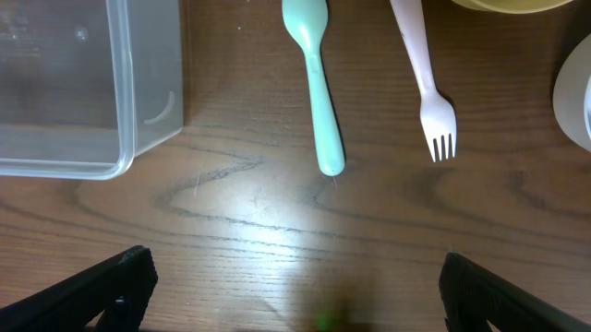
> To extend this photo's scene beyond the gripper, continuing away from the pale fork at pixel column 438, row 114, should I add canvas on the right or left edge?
left
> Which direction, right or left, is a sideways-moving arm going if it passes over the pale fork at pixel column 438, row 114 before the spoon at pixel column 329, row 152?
left
